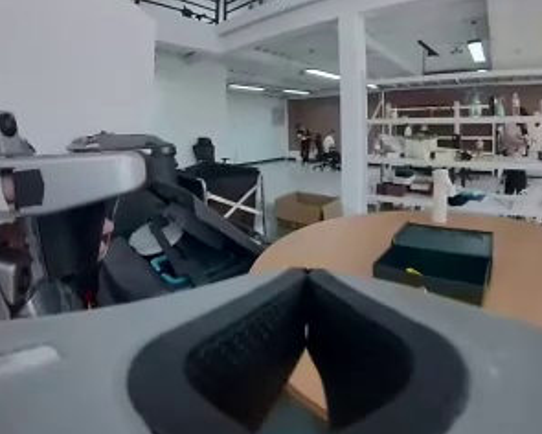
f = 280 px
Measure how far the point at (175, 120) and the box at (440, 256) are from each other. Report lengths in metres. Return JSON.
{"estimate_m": 5.08}
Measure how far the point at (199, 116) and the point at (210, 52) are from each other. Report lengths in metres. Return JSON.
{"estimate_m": 1.52}
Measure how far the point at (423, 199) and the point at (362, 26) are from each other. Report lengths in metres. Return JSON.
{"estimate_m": 2.00}
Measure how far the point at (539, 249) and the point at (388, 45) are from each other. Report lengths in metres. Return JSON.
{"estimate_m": 4.47}
